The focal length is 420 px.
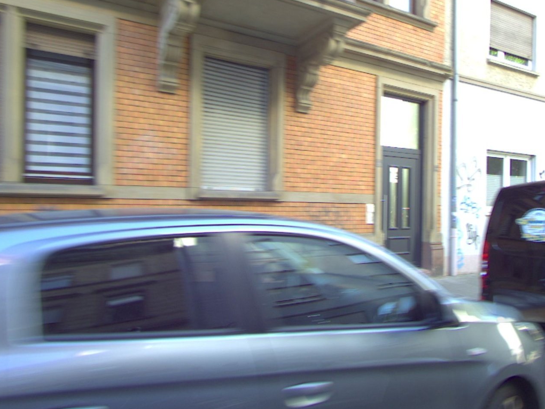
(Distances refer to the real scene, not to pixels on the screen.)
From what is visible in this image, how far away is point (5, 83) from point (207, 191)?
2.62 meters

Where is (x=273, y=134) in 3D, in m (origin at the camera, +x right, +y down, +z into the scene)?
(0.02, -1.03, 6.55)

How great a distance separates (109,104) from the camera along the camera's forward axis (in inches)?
216

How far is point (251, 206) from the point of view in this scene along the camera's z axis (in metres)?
6.41

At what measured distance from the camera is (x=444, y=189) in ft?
27.5

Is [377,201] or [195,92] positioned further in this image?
[377,201]

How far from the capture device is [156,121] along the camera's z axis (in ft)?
18.8

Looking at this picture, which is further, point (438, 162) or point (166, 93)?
point (438, 162)

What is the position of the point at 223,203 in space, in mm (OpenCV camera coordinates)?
(-702, -15, 6220)

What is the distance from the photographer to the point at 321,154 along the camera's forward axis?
22.9ft

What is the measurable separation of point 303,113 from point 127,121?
8.79ft

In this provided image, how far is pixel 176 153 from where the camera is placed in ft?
19.3

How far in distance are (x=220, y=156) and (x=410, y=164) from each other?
13.0ft

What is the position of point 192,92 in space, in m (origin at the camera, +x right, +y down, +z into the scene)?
(-1.11, -1.50, 5.97)

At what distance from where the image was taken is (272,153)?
656 centimetres

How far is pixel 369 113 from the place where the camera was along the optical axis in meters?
7.40

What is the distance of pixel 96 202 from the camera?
544cm

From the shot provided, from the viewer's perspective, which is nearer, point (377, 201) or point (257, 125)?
point (257, 125)

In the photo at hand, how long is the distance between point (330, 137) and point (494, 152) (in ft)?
15.1

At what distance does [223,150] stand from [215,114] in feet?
1.69

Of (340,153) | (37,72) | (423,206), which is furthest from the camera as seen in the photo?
(423,206)

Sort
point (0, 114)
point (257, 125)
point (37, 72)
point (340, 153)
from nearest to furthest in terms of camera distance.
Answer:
point (0, 114) → point (37, 72) → point (257, 125) → point (340, 153)

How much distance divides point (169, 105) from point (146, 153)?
69cm
